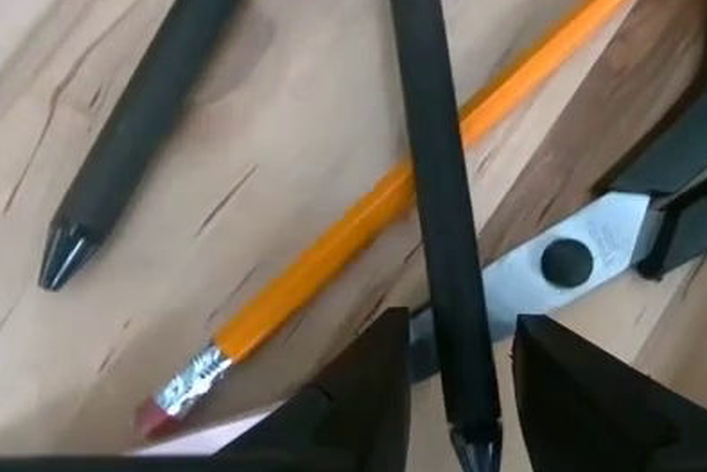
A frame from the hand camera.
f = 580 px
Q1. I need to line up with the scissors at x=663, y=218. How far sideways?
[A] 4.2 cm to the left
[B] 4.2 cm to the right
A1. [B]

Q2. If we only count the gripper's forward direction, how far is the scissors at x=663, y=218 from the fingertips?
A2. 1.9 cm

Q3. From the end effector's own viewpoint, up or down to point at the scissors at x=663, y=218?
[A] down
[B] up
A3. [B]

